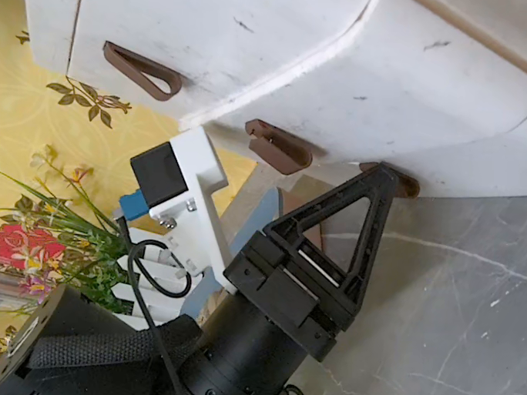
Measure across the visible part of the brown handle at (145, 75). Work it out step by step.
True size: about 3.8 cm
Edge pixels: (103, 54), (178, 91)
Size in pixels = sqrt((178 - 103)^2 + (91 - 54)^2) = 84 px
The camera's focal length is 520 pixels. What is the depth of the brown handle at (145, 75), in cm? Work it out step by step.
Depth = focal length * true size / size in pixels = 520 * 3.8 / 84 = 23.5 cm
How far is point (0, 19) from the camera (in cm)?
53.8
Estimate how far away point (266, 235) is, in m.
0.291
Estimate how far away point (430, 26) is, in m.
0.161
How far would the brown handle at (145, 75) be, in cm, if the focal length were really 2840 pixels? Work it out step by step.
Depth = focal length * true size / size in pixels = 2840 * 3.8 / 84 = 128.5 cm
